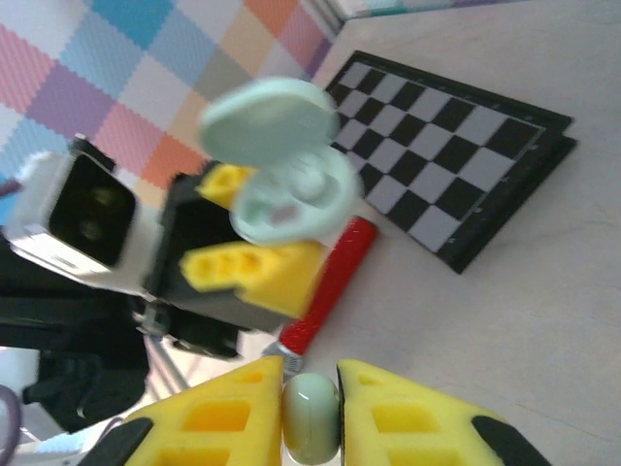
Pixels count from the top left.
pixel (363, 313) observed depth: 46 cm.
farther one between pixel (508, 74) and pixel (231, 168): Pixel (508, 74).
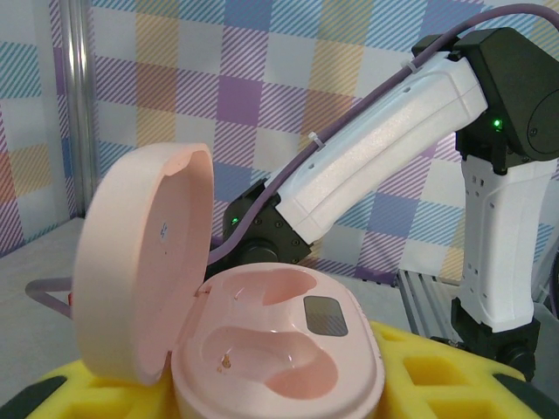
pixel (484, 251) observed depth: 34 cm.
farther one between pixel (76, 173) and pixel (311, 147): Pixel (76, 173).
